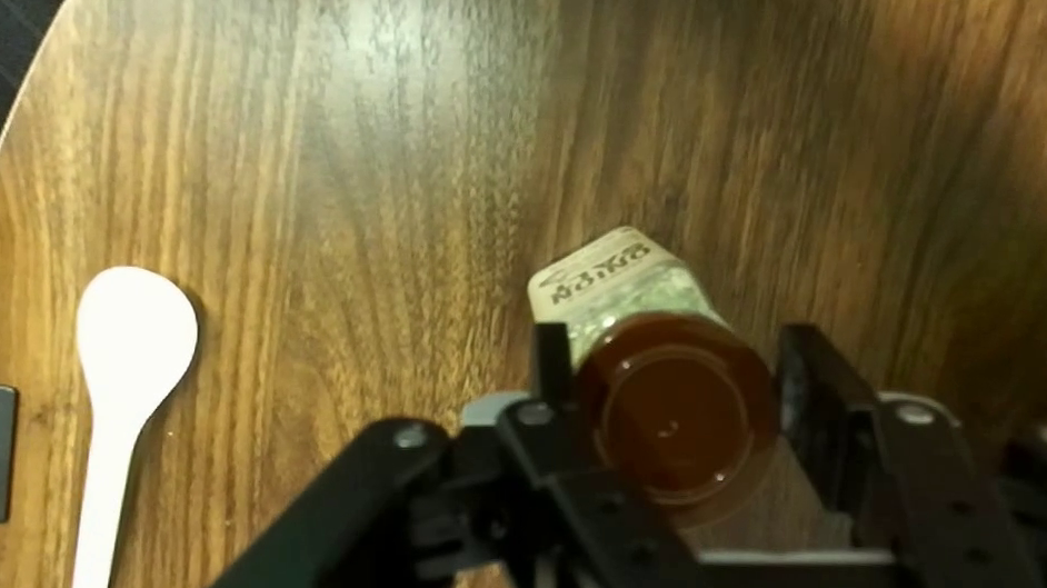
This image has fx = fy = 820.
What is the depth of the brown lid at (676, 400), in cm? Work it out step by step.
Real span ≈ 3.7 cm
Edge pixels: (603, 337), (746, 461)
Apparent span = √((746 − 603)² + (461 − 337)²) = 189 px
Depth = focal length × real span ÷ apparent span = 820 × 3.7 ÷ 189 = 16.1 cm
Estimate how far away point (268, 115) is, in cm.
26.3
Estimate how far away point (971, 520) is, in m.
0.093
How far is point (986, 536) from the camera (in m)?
0.090
